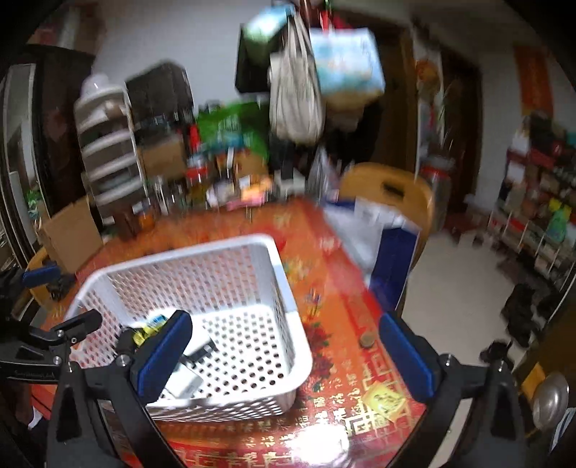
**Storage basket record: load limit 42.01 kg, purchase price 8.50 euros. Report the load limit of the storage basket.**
The load limit of the storage basket is 42.01 kg.

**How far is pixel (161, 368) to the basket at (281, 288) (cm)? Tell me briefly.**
The distance from pixel (161, 368) to the basket at (281, 288) is 14.0 centimetres.

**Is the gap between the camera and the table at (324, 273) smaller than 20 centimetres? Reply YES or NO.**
NO

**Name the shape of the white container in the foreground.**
Rectangular with rounded corners

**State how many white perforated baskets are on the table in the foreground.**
There is one white perforated basket in the foreground.

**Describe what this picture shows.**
A white perforated basket holding a few small items sits on a table with a shiny, colourful patterned cover in a cluttered room, with black and blue gripper parts at the edges of the view.

